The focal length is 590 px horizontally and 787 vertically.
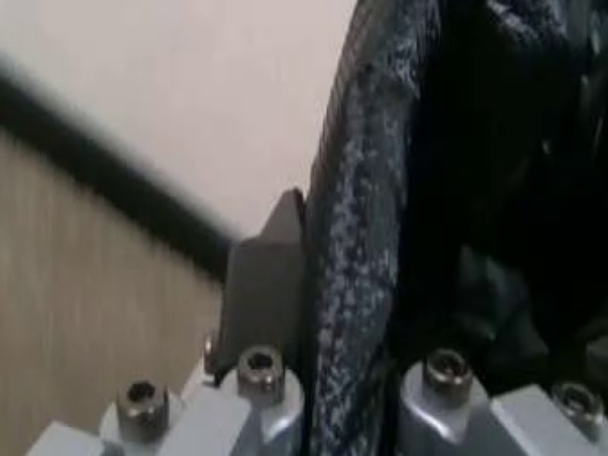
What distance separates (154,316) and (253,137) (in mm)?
150

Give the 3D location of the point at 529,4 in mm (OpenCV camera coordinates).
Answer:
(48, -36, 127)

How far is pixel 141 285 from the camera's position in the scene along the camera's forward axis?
0.519 m

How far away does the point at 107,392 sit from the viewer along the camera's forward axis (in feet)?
1.485

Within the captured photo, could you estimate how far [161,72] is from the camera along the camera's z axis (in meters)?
0.452

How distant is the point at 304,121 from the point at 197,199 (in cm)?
11.6

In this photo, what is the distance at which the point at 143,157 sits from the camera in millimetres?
499

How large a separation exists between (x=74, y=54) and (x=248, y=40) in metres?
0.135

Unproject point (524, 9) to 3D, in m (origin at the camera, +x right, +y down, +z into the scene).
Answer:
(0.047, -0.035, 0.127)

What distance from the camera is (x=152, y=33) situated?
1.418ft

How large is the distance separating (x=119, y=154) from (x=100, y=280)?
8.3cm

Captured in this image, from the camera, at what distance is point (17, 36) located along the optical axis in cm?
42.9

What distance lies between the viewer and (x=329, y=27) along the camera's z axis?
0.434 metres

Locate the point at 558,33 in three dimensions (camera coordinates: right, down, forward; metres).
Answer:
(0.055, -0.031, 0.129)

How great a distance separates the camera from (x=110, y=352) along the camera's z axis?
468 mm

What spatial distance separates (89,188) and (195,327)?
136 mm

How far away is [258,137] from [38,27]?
0.183 metres

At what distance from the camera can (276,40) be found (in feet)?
1.442
